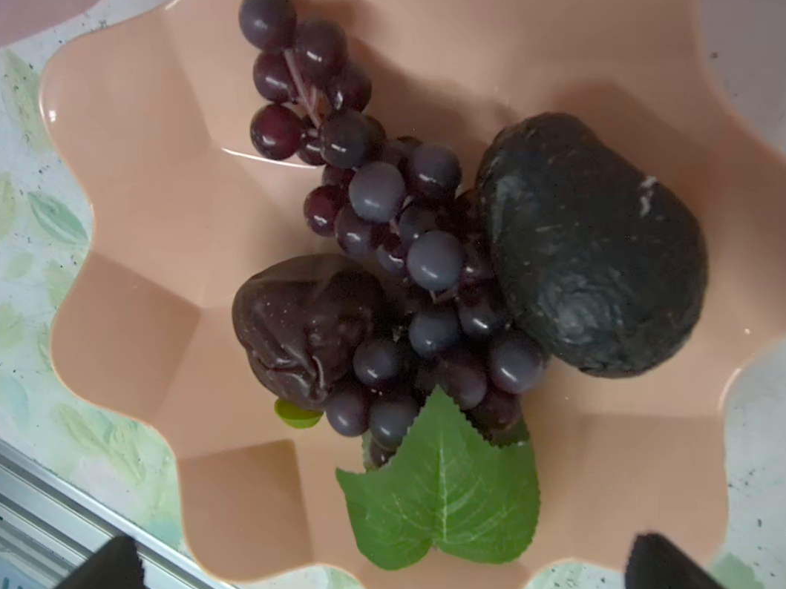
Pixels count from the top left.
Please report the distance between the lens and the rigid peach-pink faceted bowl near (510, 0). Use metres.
I'd estimate 0.146 m.

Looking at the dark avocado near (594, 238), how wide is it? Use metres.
0.070 m wide.

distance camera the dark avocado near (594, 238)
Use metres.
The depth is 0.127 m.

